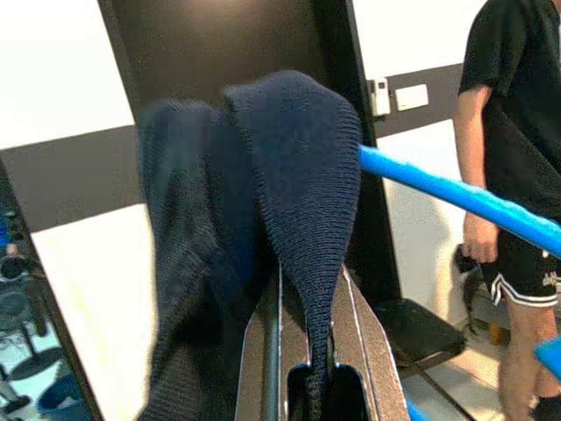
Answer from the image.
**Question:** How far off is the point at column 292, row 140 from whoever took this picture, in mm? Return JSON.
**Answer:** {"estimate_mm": 94}

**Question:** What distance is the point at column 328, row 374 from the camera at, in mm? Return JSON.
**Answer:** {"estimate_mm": 67}

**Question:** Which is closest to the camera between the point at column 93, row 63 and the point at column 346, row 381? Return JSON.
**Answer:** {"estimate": "point at column 346, row 381"}

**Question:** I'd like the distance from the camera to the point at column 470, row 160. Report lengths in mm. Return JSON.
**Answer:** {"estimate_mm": 1035}

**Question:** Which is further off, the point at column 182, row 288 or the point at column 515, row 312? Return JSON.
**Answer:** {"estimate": "point at column 515, row 312"}

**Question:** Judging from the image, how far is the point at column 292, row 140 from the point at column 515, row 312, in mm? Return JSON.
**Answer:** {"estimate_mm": 1182}

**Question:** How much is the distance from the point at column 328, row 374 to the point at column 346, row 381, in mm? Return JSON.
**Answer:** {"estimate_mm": 4}

